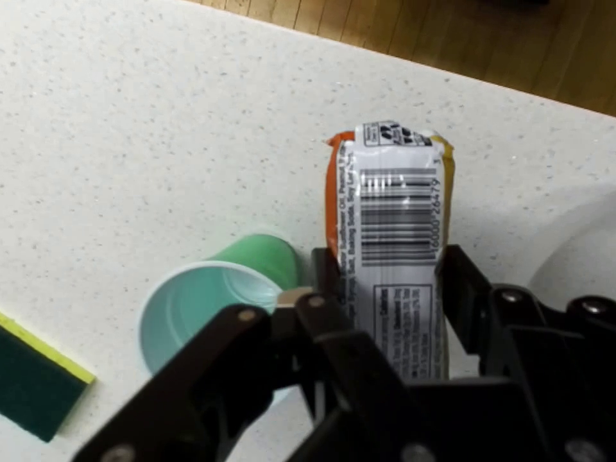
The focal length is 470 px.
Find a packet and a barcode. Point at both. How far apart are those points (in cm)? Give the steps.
Packet: pixel (390, 174), depth ~ 15.9 cm
Barcode: pixel (398, 220), depth ~ 16.0 cm
Offset across the image ~ 1.6 cm
Depth offset = 16.0 - 15.9 = 0.1 cm
Distance = sqrt(offset across the image**2 + depth offset**2) = sqrt(1.6**2 + 0.1**2) = 1.6 cm
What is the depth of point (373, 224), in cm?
16.1
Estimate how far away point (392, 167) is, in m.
0.16
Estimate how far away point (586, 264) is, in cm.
33.1
